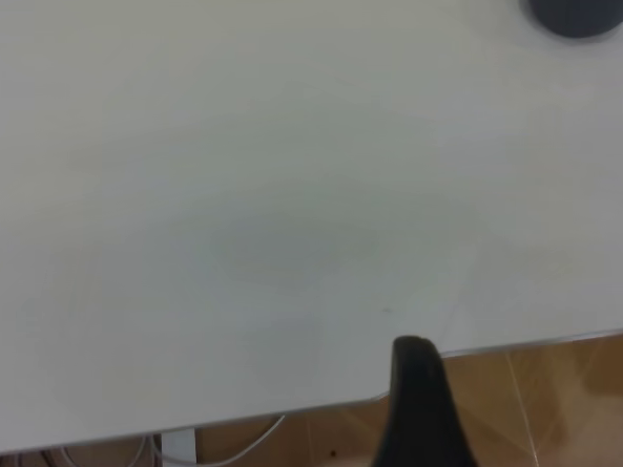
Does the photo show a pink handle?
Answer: nope
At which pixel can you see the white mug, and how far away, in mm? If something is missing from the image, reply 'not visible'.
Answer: not visible
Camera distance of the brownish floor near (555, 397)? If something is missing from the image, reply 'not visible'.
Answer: approx. 1514 mm
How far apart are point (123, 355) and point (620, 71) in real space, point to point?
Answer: approx. 475 mm
